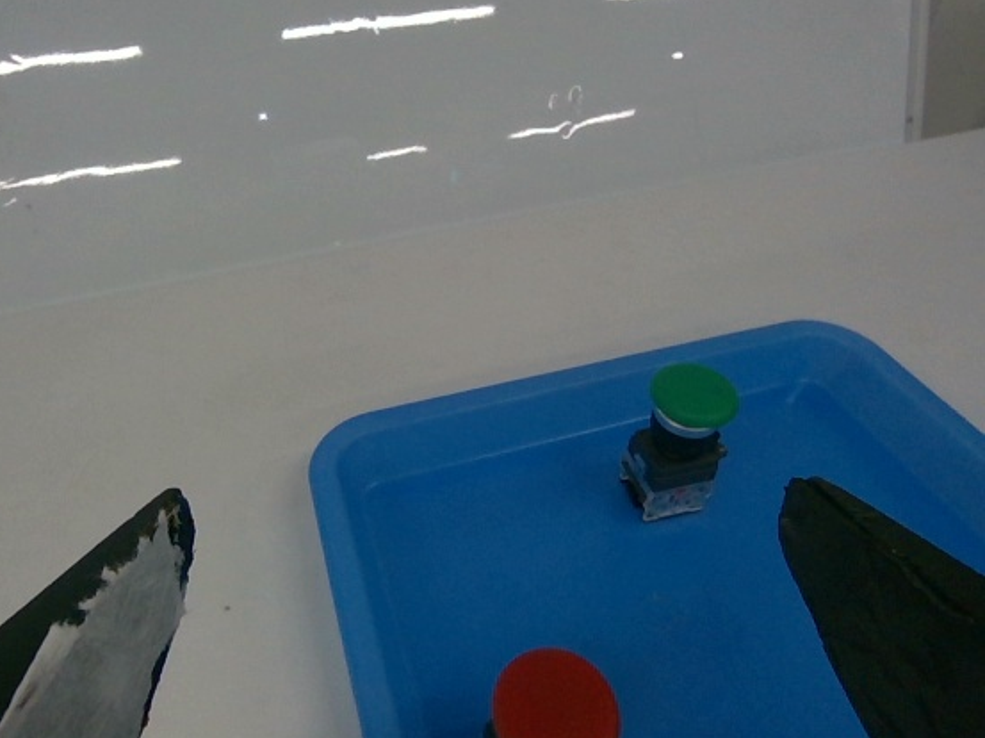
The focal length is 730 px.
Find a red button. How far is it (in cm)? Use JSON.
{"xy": [554, 705], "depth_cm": 21.3}
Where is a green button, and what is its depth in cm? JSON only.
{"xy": [693, 394], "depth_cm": 31.1}
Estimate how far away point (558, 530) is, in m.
0.346
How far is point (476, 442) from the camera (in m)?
0.377
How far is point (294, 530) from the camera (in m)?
0.352
